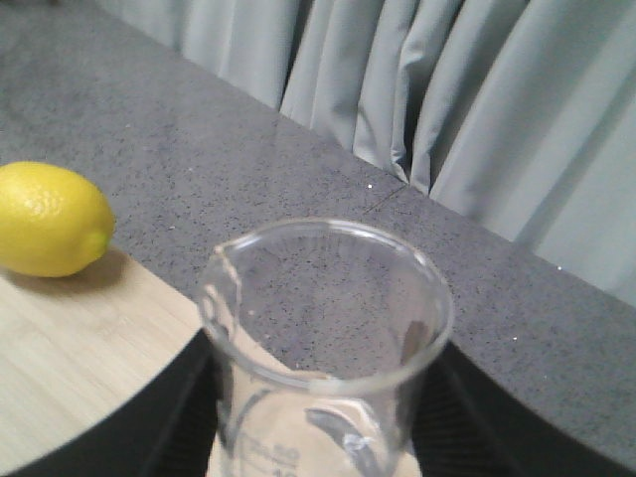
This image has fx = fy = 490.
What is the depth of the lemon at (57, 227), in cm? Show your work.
True size ≈ 6.5 cm
Edges: (57, 166), (57, 276)
Size in pixels = 276 - 166 = 110 px
Depth = focal length * true size / size in pixels = 490 * 6.5 / 110 = 29.0 cm
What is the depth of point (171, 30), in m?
0.709
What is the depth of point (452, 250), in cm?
48.3
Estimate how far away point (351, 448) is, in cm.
11.2
